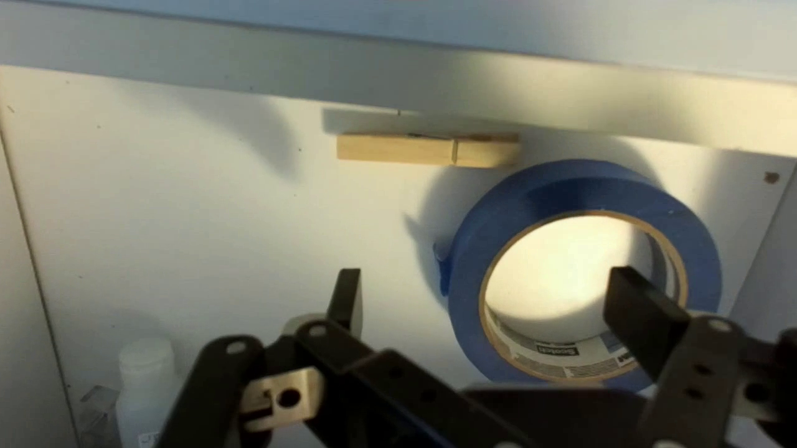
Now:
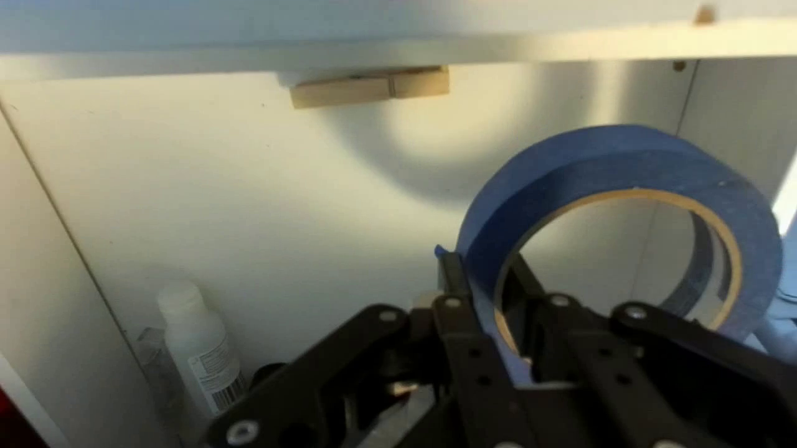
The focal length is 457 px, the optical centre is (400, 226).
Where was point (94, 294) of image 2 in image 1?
[43, 336]
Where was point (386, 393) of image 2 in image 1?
on the gripper
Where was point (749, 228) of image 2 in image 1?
moved
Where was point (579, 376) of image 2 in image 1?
on the gripper
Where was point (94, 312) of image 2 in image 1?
[37, 358]
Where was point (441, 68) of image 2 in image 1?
[516, 137]
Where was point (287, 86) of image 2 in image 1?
[334, 133]
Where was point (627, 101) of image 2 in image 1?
[710, 208]
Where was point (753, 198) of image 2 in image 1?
moved
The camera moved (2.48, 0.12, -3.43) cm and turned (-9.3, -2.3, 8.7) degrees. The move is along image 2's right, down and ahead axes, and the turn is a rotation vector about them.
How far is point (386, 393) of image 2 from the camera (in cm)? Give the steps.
Same point in image 1: it moves with the camera, so can't triangulate
Depth ≈ 12.1 cm
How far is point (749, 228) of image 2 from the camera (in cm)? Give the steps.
Same point in image 1: it moved, so can't triangulate
Depth ≈ 13.3 cm
